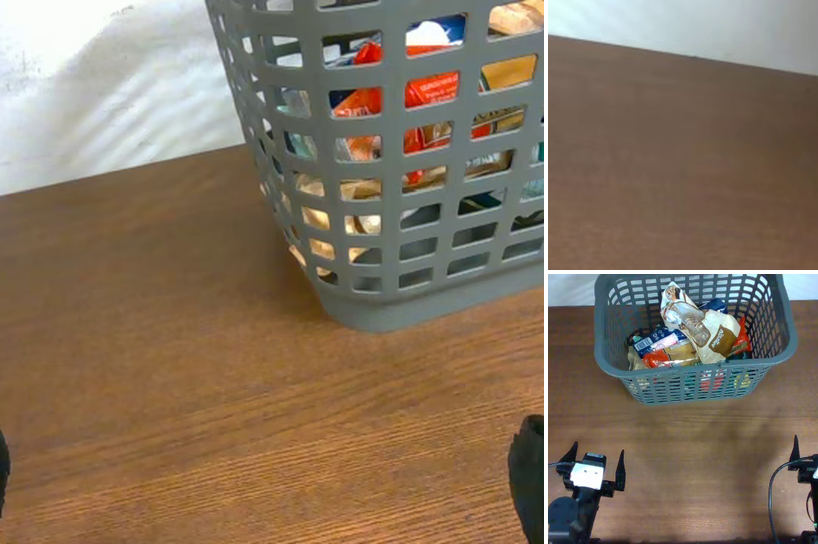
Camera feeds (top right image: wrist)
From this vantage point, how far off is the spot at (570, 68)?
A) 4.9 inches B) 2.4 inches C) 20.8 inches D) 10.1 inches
C)
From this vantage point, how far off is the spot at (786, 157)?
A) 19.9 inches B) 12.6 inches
A)
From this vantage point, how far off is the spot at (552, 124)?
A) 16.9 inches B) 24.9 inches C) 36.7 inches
A)
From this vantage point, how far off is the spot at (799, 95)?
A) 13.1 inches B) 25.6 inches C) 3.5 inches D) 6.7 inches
B)
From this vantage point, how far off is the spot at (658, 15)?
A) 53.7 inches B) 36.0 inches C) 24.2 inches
C)
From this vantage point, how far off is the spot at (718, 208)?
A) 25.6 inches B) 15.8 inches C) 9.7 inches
B)
